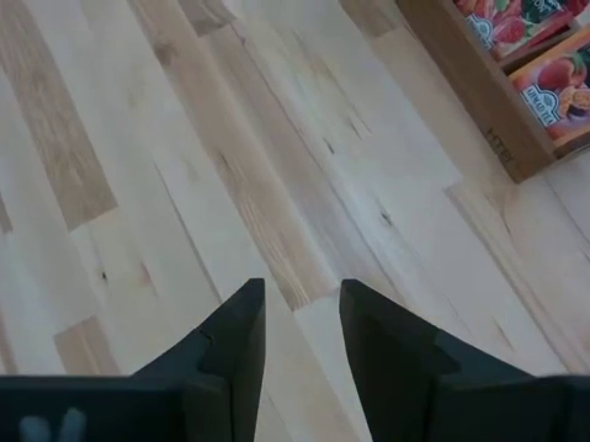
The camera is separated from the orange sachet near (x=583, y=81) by 28.9 centimeters.
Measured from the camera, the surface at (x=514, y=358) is 30.0 centimeters away.
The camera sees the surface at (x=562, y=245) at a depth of 32.1 centimeters.
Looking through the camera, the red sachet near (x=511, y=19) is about 31.2 centimeters away.
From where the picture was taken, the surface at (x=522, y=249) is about 32.1 centimeters away.
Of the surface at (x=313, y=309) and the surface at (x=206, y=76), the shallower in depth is the surface at (x=313, y=309).
